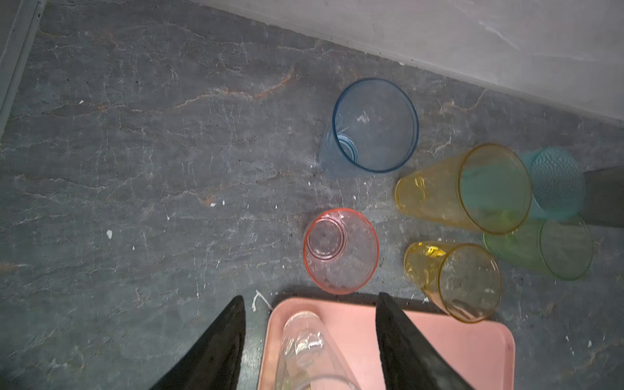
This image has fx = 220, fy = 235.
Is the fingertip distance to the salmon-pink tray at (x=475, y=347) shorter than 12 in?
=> No.
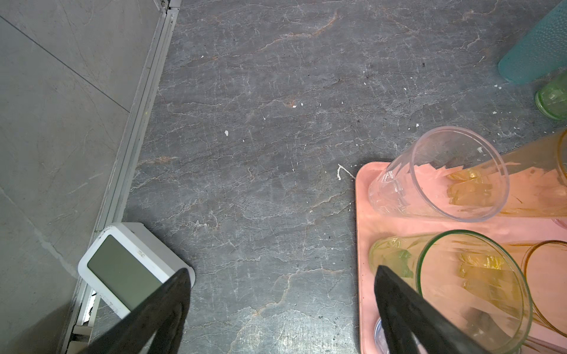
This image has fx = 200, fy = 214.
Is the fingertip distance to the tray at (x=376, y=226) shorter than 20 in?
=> Yes.
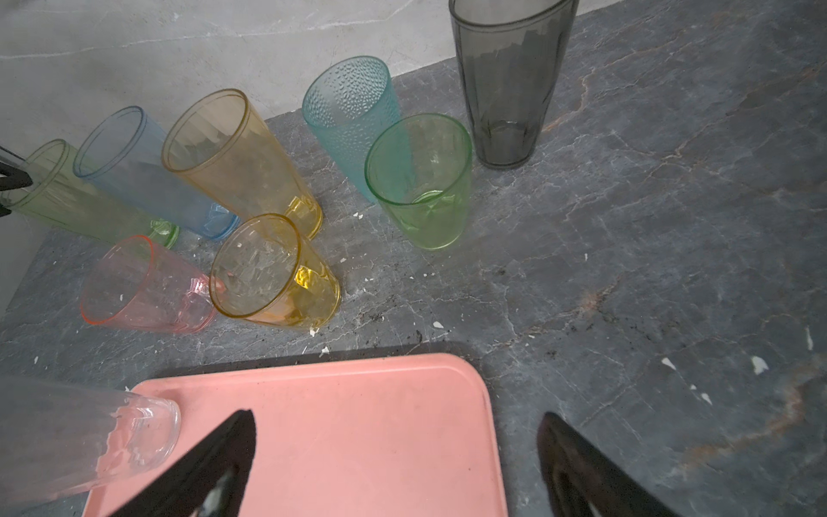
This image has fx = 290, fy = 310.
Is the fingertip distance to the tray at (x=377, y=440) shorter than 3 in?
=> No.
